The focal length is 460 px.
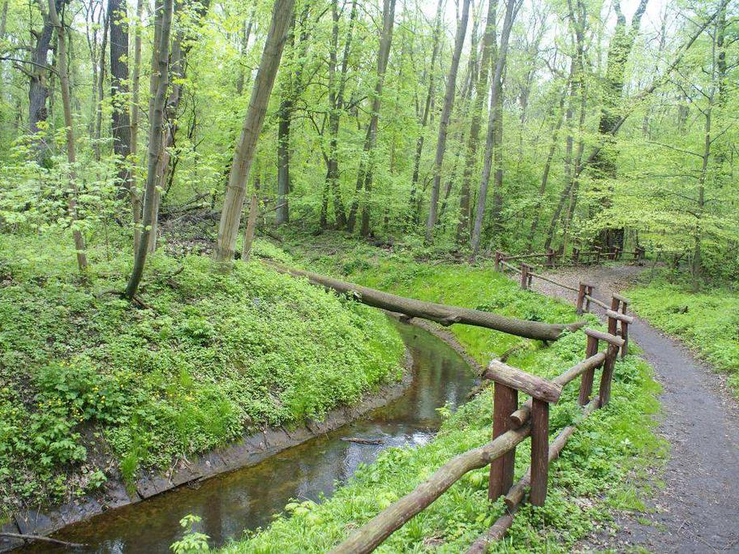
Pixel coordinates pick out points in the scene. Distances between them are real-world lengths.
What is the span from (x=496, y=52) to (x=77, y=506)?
2689 cm

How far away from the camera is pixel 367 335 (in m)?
13.4

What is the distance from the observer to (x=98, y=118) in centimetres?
2291

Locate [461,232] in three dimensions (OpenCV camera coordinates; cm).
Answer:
(501, -244, 2538)

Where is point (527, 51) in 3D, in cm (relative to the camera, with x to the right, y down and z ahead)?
(973, -1387, 2854)

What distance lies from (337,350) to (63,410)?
618cm

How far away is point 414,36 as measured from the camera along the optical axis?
2447cm

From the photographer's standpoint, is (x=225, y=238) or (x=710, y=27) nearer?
(x=225, y=238)

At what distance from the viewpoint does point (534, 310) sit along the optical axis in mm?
15708

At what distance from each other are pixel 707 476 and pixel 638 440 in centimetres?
88

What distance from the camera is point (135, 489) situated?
6575 mm

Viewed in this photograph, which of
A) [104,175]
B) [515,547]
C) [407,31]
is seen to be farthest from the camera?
[407,31]

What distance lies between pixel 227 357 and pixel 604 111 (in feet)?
78.6

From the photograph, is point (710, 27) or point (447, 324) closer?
point (447, 324)

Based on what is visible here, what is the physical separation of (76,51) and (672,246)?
112 feet

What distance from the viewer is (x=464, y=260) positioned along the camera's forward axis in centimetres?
2271

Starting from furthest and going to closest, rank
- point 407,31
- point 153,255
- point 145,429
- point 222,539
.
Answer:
point 407,31, point 153,255, point 145,429, point 222,539

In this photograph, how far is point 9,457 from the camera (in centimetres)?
588

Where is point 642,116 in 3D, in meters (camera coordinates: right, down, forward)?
(15.58, -9.16, 26.45)

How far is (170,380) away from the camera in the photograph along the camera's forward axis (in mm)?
7923

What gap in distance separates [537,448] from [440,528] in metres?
1.21

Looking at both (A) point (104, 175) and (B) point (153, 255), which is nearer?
(A) point (104, 175)

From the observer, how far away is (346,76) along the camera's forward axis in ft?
75.1
